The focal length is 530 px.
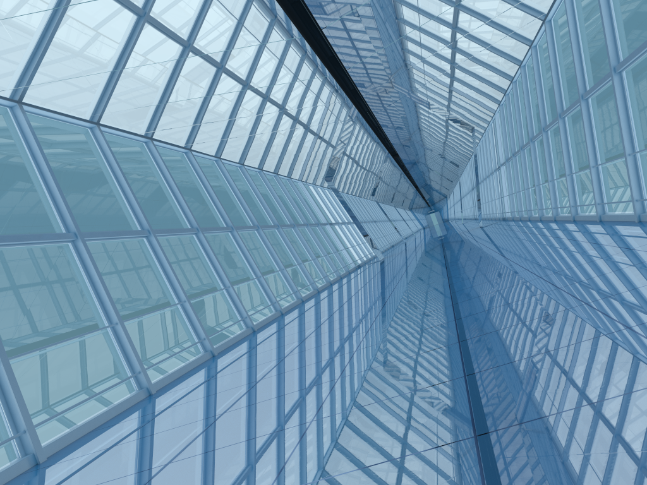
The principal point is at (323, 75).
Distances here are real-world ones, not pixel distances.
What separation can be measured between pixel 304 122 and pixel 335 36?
5.24 metres

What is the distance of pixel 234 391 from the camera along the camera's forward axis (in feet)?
17.0

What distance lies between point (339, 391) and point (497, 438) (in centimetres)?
187

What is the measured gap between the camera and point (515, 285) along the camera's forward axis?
5933mm

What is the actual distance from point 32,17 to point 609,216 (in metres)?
9.31

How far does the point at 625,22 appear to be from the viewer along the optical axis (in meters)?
30.7

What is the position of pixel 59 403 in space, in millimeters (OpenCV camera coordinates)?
(-18245, 22651, 36999)

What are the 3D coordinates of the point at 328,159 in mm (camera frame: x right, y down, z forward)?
(189, 2948, 18864)

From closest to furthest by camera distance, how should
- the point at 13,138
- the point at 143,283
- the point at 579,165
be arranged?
the point at 579,165 < the point at 143,283 < the point at 13,138

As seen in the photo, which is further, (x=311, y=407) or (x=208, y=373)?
(x=208, y=373)

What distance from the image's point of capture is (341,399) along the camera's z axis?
3668 millimetres

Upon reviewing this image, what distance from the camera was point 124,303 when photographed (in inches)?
1381

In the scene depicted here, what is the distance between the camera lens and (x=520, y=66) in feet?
54.6

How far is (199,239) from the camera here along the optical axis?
11.2m

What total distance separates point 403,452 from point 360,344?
3163mm

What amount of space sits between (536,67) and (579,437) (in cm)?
1354

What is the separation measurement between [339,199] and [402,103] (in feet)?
44.8

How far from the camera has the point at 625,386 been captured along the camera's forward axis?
238 cm

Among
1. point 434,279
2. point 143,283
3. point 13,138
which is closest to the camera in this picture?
point 434,279

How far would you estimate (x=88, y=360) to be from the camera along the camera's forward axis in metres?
36.3

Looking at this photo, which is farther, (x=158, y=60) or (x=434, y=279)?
(x=434, y=279)

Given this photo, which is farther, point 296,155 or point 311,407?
point 296,155

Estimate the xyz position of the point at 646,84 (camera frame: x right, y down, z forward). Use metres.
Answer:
(16.54, 0.46, 27.43)
